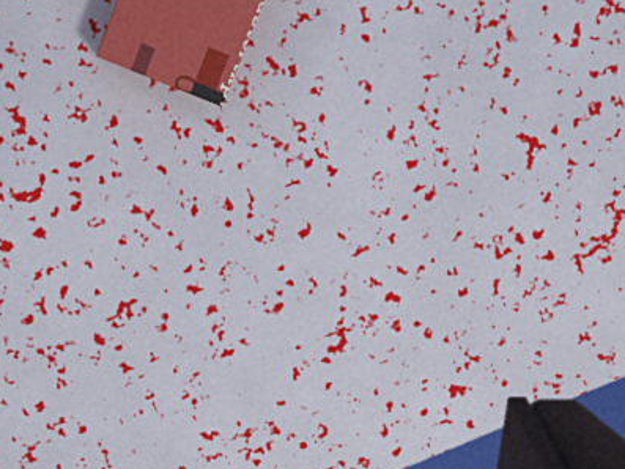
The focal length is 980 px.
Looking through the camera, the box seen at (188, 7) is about 381mm away.
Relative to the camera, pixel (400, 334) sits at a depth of 449mm.
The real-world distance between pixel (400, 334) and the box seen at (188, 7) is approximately 175mm.
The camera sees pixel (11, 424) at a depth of 419mm.
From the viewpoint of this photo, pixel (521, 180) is 447mm away.
